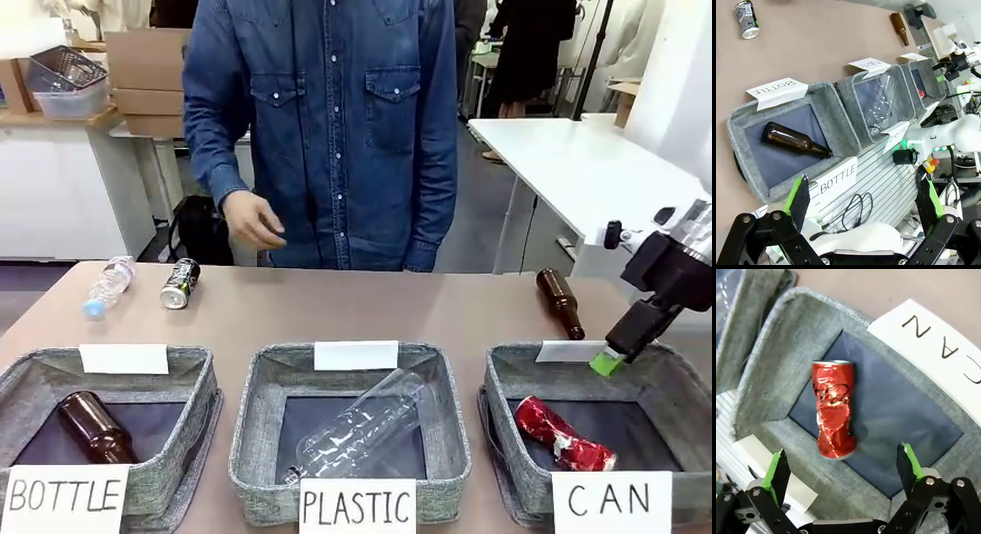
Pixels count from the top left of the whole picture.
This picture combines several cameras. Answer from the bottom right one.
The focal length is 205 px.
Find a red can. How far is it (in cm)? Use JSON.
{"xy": [834, 412], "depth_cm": 24.7}
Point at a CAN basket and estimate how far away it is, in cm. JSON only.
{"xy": [763, 374], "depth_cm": 24.8}
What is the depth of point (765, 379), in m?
0.257
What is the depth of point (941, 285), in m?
0.196
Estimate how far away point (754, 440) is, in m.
0.280
